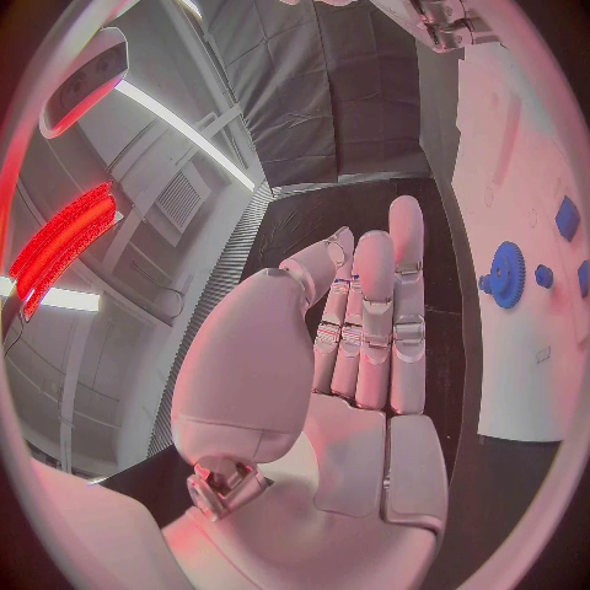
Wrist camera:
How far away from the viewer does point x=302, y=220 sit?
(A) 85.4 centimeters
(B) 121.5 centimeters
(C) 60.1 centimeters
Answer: (B)
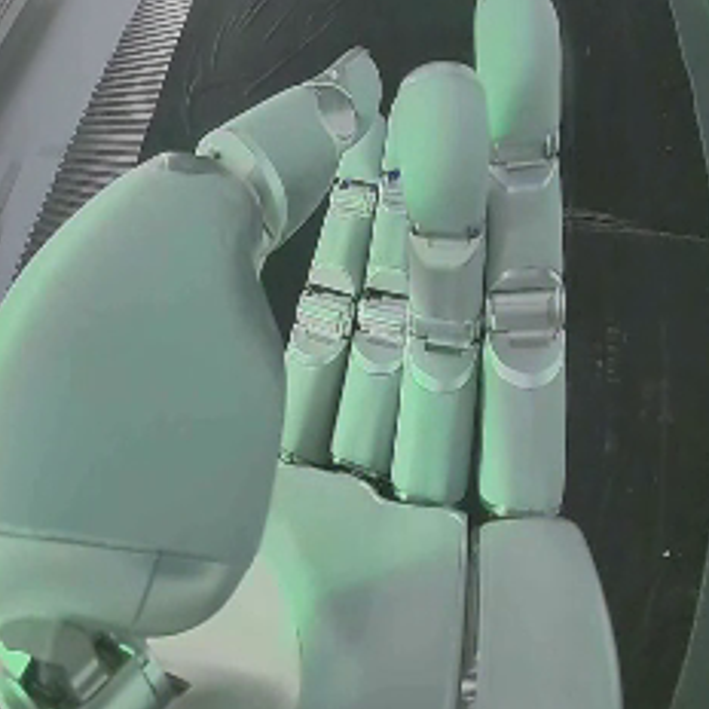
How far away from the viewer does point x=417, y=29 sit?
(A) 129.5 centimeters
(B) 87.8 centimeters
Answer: (B)
